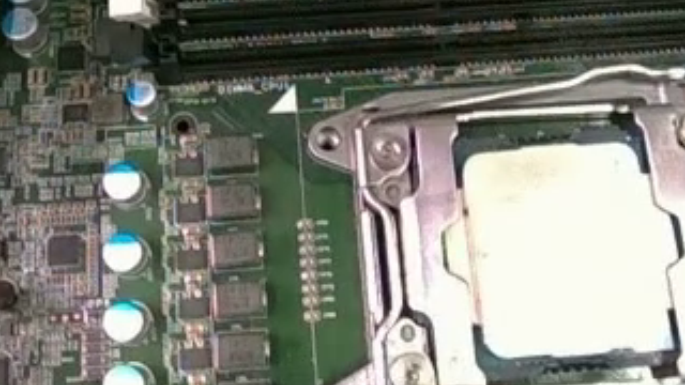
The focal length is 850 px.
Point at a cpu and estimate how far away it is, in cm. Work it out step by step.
Location: (570, 238)
Endpoints: (446, 258), (677, 241)
Size in the image = √((677 − 446)² + (258 − 241)²) = 232 px
Real size ≈ 5.0 cm
Distance from the camera = focal length × real size ÷ size in the image = 850 × 5.0 ÷ 232 = 18.3 cm
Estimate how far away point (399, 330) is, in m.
0.177
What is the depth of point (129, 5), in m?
0.181
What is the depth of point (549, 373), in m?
0.175
